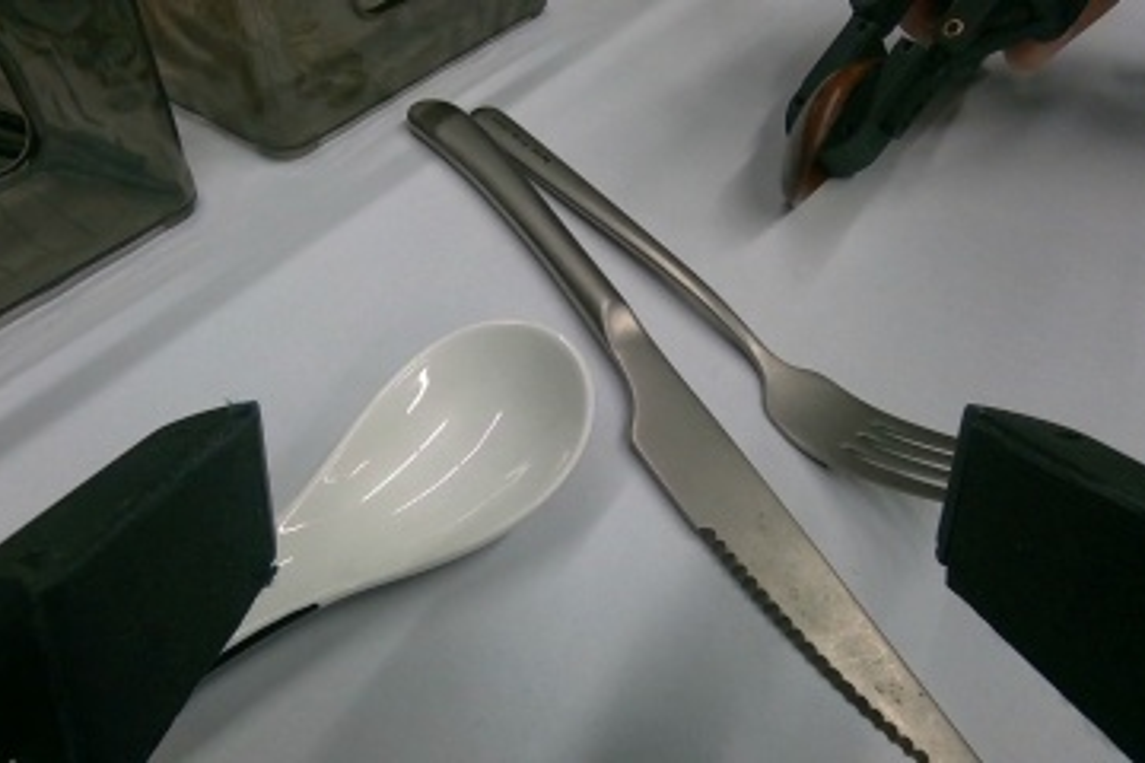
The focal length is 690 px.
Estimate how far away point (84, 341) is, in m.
0.158
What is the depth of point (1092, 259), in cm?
21.8
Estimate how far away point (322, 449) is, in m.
0.147
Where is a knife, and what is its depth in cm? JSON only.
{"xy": [694, 462], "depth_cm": 15.1}
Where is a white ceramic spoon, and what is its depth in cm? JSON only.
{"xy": [462, 446], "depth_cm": 13.8}
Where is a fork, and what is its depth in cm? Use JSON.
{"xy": [841, 430], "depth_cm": 16.0}
